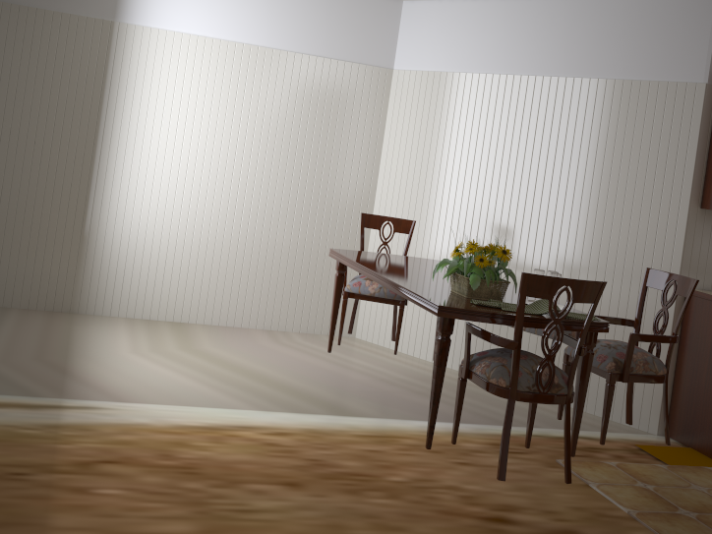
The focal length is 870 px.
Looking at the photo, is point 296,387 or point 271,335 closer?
point 296,387

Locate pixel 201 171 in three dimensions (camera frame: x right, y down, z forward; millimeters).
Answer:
(-1056, -647, 5867)

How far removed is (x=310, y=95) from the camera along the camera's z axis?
6003mm

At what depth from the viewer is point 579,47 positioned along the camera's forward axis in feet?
17.2

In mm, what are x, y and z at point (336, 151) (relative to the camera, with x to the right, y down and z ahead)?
(-135, -814, 6121)

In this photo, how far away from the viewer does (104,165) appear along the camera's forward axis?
18.6ft

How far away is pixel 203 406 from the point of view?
13.8ft

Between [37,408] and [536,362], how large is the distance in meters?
2.12

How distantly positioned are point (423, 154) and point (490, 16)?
1039 millimetres

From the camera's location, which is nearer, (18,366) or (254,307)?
(18,366)

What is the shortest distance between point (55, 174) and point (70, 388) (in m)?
1.95

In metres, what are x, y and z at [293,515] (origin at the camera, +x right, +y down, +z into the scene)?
(-0.22, 0.86, 3.16)

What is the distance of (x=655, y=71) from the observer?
194 inches

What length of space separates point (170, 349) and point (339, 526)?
236 centimetres

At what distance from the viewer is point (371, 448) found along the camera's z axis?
3.99m

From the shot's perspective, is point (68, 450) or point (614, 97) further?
point (614, 97)

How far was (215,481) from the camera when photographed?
335 cm

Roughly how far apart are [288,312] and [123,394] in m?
2.11

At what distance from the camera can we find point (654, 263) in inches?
195

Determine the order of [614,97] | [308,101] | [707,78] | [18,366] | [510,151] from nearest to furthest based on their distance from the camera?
[18,366], [707,78], [614,97], [510,151], [308,101]

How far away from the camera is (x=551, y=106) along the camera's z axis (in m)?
5.35

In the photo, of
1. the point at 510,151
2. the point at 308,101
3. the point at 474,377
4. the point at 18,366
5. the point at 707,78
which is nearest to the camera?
the point at 474,377

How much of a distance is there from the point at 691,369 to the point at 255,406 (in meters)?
2.34
